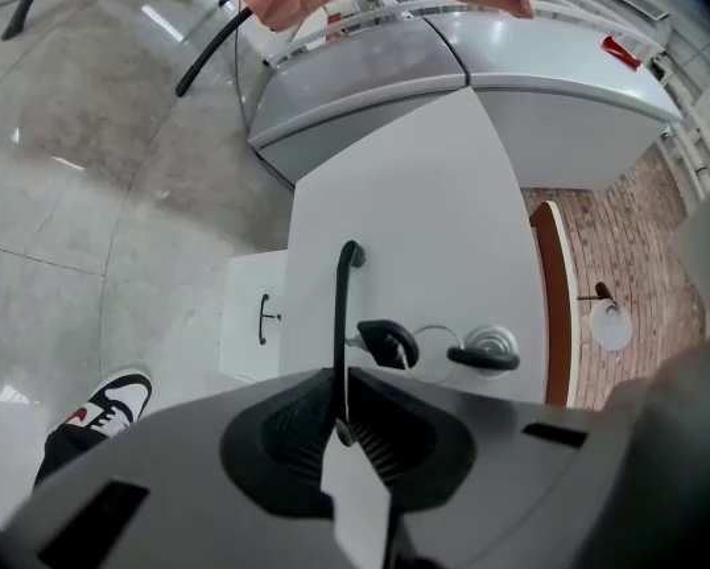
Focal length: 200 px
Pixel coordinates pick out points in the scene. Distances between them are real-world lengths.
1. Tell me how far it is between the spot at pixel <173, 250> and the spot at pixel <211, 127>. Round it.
about 16 in
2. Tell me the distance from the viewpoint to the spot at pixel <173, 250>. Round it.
about 15 in
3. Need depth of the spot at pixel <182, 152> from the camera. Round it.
about 14 in
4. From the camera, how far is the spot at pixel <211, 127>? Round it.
about 17 in
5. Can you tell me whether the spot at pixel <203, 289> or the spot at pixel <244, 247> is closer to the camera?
the spot at pixel <203, 289>
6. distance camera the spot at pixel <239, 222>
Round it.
about 22 in
